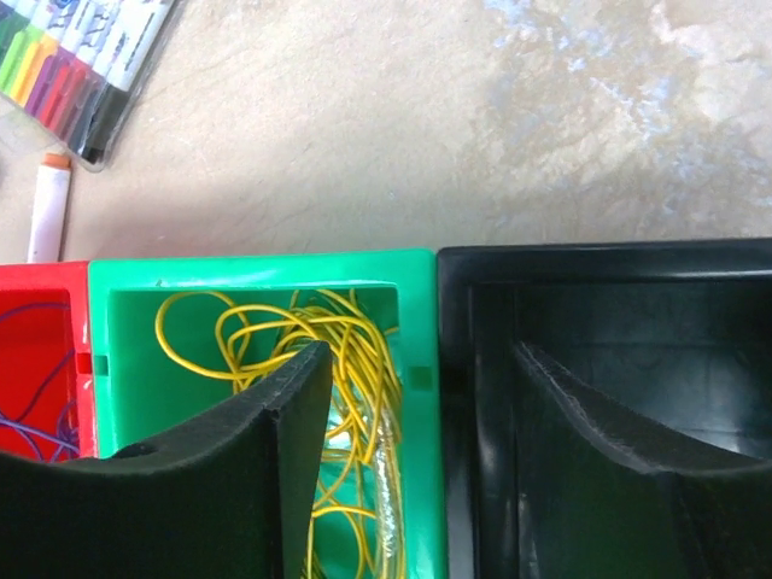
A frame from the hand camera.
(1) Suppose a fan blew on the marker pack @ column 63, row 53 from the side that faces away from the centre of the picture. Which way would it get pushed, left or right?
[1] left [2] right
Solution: 2
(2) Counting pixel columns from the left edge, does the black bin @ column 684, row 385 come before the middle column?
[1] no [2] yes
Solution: 1
